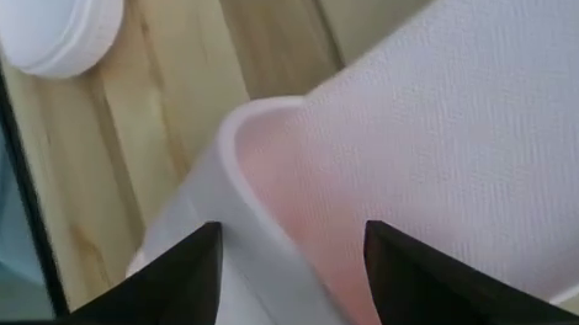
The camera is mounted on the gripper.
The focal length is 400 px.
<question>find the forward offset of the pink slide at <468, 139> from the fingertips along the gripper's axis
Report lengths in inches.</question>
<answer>1.0 in</answer>
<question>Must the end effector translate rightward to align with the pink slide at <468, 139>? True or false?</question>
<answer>true</answer>
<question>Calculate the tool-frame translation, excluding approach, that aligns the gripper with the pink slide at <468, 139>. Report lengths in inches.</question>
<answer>2.1 in to the right, 0.8 in up</answer>
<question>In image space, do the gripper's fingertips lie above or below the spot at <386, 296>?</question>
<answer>above</answer>
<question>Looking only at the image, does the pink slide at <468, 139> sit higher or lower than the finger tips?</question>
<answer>higher</answer>
